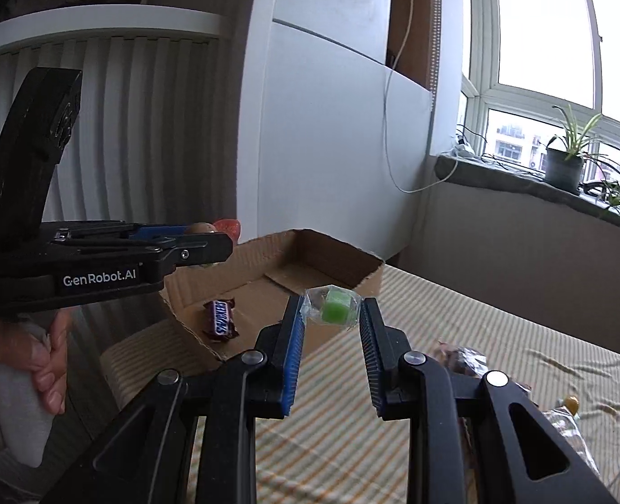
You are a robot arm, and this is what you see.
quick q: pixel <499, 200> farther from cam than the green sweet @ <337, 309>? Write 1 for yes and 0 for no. 1
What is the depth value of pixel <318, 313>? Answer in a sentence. The depth of pixel <318, 313> is 4.6 inches.
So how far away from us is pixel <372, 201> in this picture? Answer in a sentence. The depth of pixel <372, 201> is 24.1 inches.
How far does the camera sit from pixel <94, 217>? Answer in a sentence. In camera coordinates, pixel <94, 217> has a depth of 12.4 inches.
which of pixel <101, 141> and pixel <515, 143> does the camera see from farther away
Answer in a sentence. Checking pixel <101, 141> against pixel <515, 143>, the farther from the camera turns out to be pixel <515, 143>.
